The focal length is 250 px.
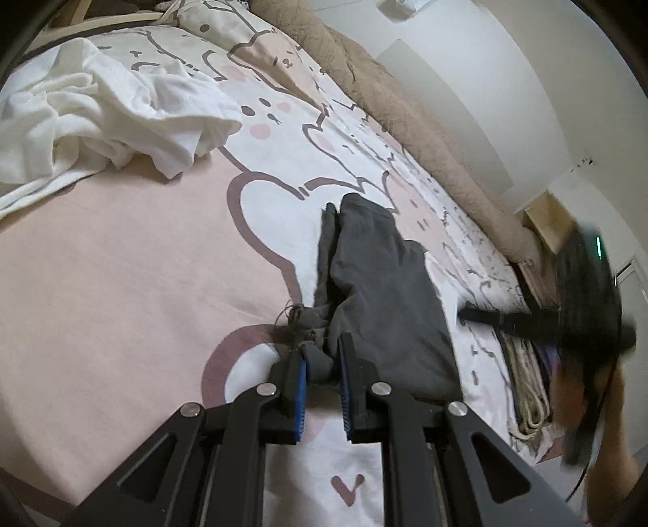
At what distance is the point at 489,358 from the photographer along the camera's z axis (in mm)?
366

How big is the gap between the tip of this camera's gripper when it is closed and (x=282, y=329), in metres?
0.024

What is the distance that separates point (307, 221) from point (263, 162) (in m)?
0.080

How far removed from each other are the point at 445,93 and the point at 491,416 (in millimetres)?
1349

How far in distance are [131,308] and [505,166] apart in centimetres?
176.0

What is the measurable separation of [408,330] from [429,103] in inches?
50.34

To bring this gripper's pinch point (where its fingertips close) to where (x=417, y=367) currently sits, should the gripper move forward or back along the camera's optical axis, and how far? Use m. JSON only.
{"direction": "forward", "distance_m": 0.049}

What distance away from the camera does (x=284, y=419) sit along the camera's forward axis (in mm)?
67

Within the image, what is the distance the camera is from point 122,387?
0.064 metres

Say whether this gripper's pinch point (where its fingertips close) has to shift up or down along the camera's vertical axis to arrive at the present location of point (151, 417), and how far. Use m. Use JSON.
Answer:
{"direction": "down", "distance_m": 0.019}

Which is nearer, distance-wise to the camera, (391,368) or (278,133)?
(391,368)

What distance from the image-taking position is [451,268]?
17.68 inches

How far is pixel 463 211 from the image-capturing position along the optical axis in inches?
41.46

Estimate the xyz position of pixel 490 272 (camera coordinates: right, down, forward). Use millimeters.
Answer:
(630, -17, 768)

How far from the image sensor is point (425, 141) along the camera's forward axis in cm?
84.8

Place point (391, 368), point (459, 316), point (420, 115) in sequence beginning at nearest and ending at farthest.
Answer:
point (391, 368), point (459, 316), point (420, 115)

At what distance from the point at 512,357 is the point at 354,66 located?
105.7 cm

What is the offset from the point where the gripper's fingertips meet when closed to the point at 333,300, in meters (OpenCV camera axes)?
(0.008, -0.018, 0.043)

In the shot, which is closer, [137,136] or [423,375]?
[137,136]

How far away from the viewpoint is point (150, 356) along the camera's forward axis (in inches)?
3.15

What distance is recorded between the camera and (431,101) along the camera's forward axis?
929 mm

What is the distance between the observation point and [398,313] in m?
0.203

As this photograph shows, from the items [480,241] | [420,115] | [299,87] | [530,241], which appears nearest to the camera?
[299,87]

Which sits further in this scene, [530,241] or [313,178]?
[530,241]

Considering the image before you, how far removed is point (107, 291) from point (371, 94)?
0.976 m

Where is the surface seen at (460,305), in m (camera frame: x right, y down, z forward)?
(0.237, 0.048, 0.374)

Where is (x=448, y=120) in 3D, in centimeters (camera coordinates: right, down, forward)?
(67.4, -82.9, 99.4)
